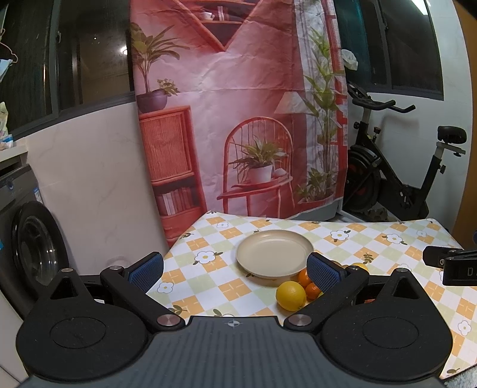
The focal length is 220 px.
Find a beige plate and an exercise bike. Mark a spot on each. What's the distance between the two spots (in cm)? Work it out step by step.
Beige plate: at (267, 253), depth ≈ 57.0 cm
Exercise bike: at (366, 187), depth ≈ 139.9 cm
Offset across the image ≈ 89.6 cm
Depth offset = 139.9 − 57.0 = 82.9 cm
Distance = √(offset across the image² + depth offset²) = √(89.6² + 82.9²) = 122.1 cm
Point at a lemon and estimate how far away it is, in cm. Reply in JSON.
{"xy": [290, 295], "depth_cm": 38.0}
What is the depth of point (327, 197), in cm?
143.5
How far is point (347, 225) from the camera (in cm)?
66.1
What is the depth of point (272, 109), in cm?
104.4
